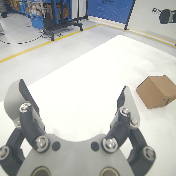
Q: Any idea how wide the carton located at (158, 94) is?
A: roughly 4.4 inches
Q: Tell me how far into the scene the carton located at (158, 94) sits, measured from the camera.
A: 10.2 inches from the camera.
